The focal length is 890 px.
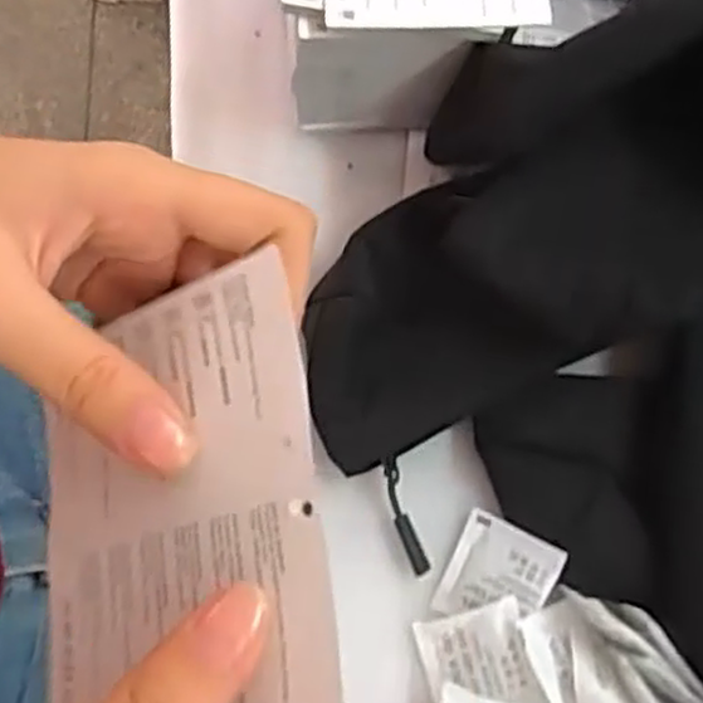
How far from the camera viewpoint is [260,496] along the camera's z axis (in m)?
0.193

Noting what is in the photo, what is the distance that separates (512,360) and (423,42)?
0.134 meters

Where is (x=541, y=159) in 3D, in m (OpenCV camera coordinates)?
(0.076, -0.077, 0.352)

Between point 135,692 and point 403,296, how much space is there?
0.219 metres

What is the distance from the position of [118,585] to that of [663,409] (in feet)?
0.834

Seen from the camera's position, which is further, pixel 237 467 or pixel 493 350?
pixel 493 350

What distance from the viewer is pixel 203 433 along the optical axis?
20.7 cm

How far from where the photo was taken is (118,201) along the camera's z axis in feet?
0.663

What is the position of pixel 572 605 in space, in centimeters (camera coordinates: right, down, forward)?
(8.7, 9.8, 36.7)

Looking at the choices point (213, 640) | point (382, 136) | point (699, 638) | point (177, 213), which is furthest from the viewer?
point (382, 136)

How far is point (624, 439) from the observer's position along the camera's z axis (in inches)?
14.97

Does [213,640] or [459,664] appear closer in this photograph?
[213,640]

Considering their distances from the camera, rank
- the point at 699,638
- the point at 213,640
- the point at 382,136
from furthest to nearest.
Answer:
the point at 382,136 → the point at 699,638 → the point at 213,640

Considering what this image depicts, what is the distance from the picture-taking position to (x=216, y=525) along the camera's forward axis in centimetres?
19.9

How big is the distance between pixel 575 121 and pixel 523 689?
21.8cm

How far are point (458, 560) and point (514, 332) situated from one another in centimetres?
9.6

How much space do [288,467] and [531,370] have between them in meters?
0.194

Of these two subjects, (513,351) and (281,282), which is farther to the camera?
(513,351)

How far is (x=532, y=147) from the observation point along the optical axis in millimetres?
353

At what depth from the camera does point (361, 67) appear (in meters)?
0.375

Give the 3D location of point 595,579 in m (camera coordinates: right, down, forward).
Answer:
(0.094, 0.086, 0.358)

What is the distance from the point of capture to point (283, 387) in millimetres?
194

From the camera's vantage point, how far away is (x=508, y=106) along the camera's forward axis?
1.153ft
